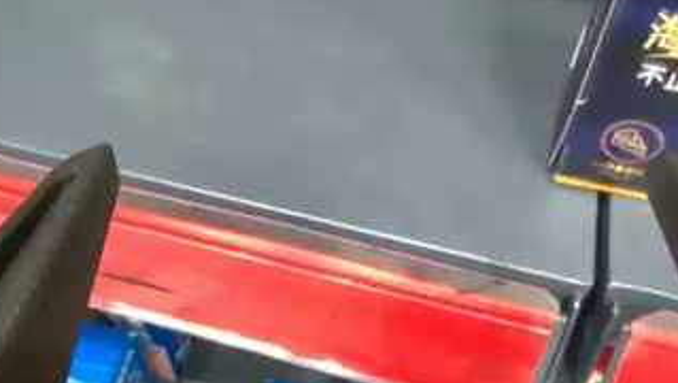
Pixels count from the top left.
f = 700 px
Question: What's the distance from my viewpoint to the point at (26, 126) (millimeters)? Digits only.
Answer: 236

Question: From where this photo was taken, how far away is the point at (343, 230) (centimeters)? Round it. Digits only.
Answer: 21

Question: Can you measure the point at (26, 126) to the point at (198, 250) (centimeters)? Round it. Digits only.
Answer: 7

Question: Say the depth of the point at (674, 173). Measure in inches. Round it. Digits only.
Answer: 4

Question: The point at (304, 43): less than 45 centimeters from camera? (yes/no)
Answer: Yes.

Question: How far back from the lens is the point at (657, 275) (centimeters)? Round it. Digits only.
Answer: 20

